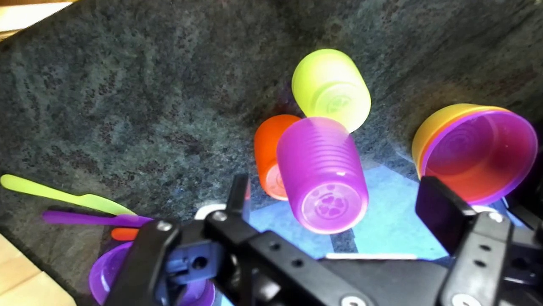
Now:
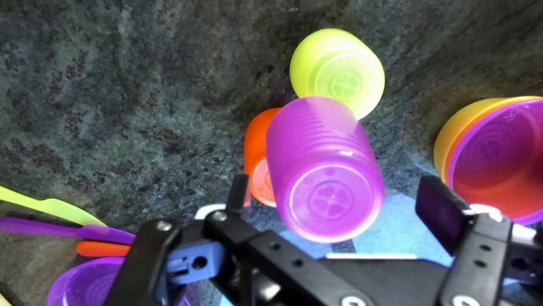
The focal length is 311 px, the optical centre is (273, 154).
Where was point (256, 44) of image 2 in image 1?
[262, 63]
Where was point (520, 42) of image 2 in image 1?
[484, 57]
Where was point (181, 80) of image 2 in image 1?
[199, 94]
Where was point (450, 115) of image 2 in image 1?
[426, 117]
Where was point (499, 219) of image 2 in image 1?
on the gripper
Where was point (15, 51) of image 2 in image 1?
[53, 73]
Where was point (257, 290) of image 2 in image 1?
on the gripper
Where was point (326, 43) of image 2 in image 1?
[323, 69]
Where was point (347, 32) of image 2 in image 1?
[340, 53]
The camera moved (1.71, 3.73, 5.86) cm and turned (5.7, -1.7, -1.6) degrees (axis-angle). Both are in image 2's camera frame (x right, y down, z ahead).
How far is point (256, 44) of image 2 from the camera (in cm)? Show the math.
In image 1: (262, 63)
Lens distortion: small
Without the rotation = (262, 63) rotated by (-5.7, 1.7, 1.6) degrees = (273, 96)
Shift in y = 96 − 44 = 52 px
Pixels from centre = 96 − 154 = -58 px
Depth = (focal length × move down − pixels from centre × move ahead) / shift = (311 × 3.73 − (-58) × 5.86) / 52 = (1160.03 − (-339.88)) / 52 = 1499.91 / 52 = 28.8 cm
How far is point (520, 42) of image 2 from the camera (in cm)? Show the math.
In image 1: (484, 57)
Lens distortion: small
Without the rotation = (484, 57) rotated by (-5.7, 1.7, 1.6) degrees = (494, 94)
Shift in y = 94 − 42 = 52 px
Pixels from centre = 94 − 154 = -60 px
Depth = (focal length × move down − pixels from centre × move ahead) / shift = (311 × 3.73 − (-60) × 5.86) / 52 = (1160.03 − (-351.6)) / 52 = 1511.63 / 52 = 29.1 cm
